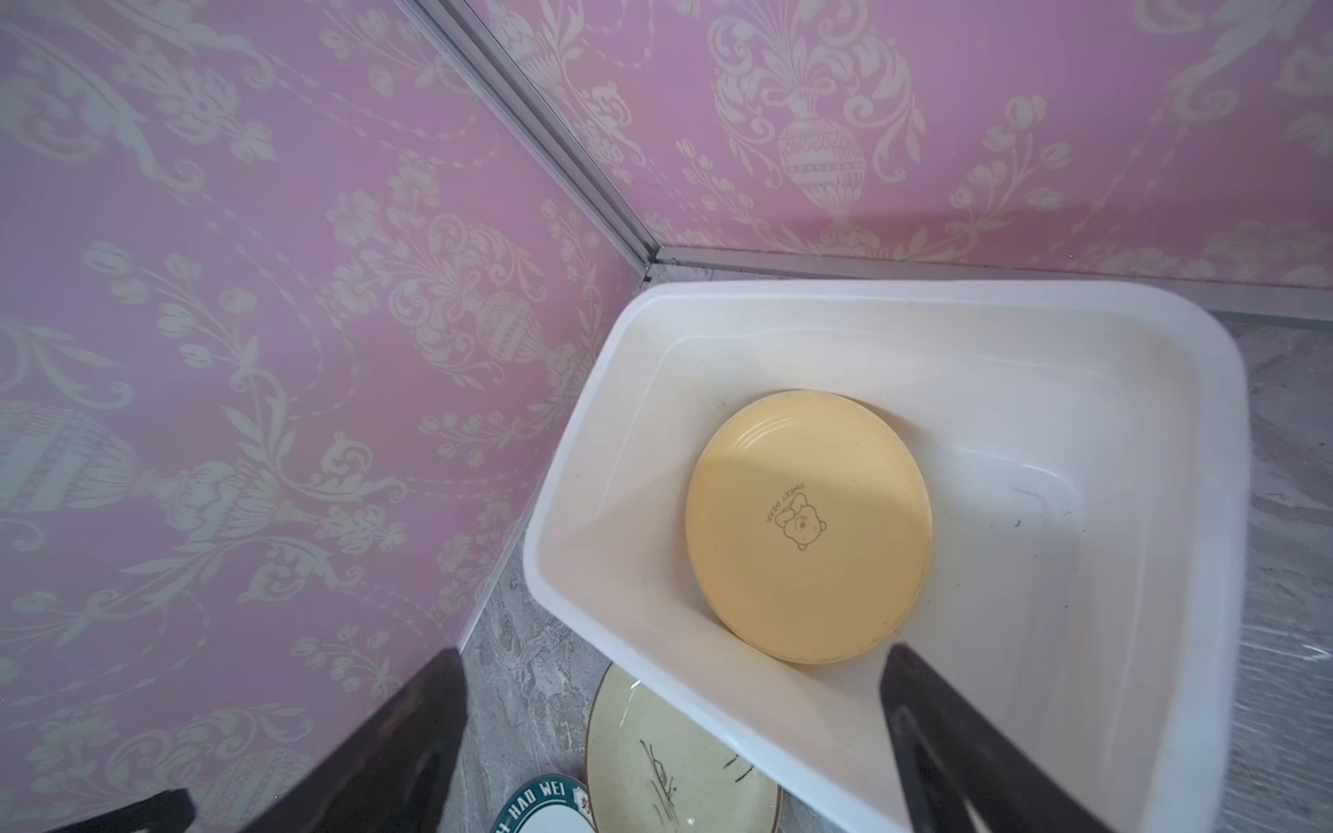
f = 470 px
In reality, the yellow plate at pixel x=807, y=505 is 19.1 cm wide.
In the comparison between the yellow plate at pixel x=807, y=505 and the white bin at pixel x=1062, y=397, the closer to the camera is the white bin.
